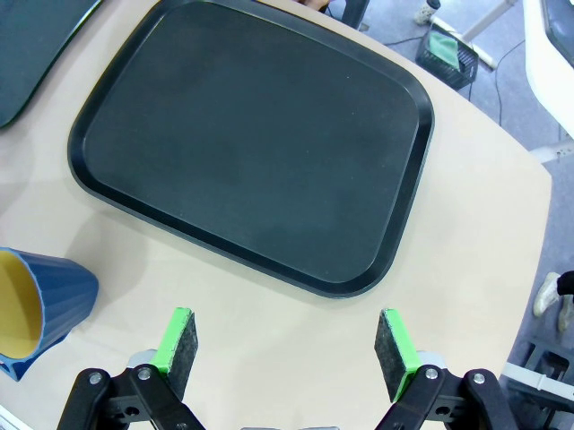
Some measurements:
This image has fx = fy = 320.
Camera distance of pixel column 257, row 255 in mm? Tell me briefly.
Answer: Looks like 300 mm.
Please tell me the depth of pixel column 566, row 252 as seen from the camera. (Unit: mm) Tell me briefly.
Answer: Somewhere near 1483 mm.
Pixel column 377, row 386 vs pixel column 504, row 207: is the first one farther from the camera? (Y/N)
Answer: N
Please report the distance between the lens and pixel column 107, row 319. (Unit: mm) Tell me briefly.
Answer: Maybe 274 mm.
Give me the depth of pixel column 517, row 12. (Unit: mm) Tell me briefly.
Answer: Somewhere near 1613 mm.
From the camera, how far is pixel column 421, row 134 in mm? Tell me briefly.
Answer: It's roughly 339 mm from the lens.
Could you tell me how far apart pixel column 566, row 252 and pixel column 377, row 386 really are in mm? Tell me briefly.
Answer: About 2022 mm apart.
